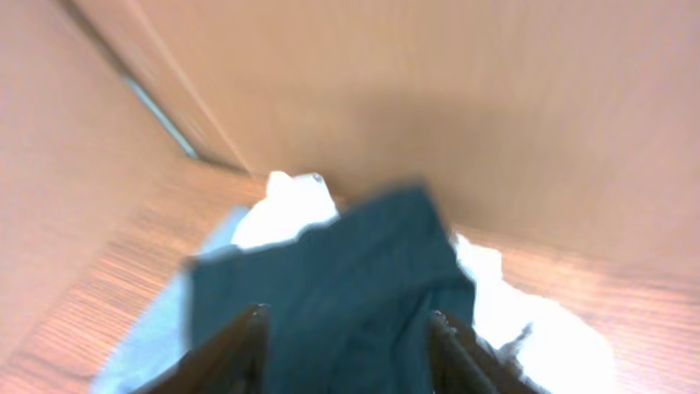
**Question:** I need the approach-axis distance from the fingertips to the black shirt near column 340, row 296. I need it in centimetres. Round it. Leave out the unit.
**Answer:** 9

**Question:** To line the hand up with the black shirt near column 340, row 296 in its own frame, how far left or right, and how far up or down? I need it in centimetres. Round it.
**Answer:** 1 to the left / 7 down

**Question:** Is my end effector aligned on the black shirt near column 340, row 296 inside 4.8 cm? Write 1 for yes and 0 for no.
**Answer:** 0

